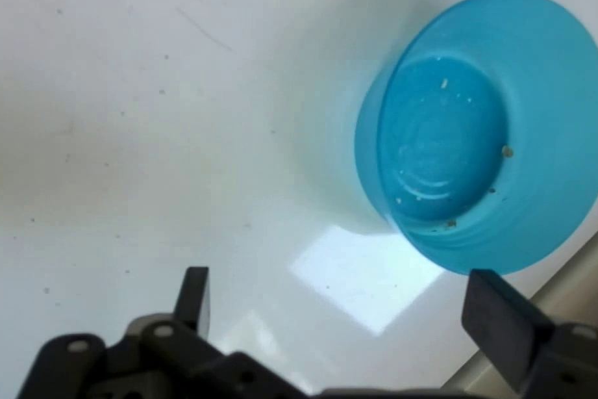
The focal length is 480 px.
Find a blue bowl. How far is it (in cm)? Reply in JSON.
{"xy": [485, 132], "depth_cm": 25.8}
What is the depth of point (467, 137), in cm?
25.6
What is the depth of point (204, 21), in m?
0.22
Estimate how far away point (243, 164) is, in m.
0.23
